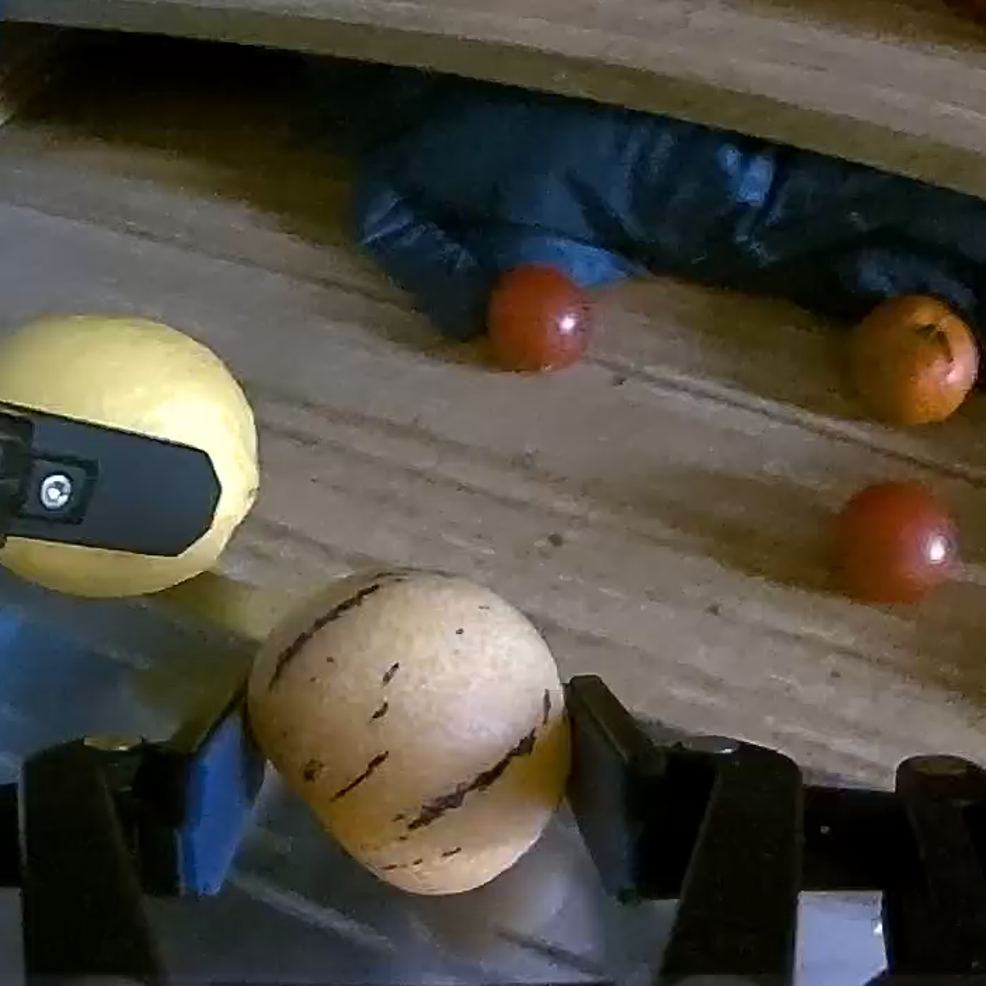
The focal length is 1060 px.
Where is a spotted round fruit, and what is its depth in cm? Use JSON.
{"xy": [403, 700], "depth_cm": 11.6}
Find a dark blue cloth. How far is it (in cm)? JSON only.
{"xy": [473, 181], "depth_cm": 24.8}
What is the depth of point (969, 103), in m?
0.19
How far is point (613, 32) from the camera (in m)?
0.22
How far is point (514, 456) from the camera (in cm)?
23.3
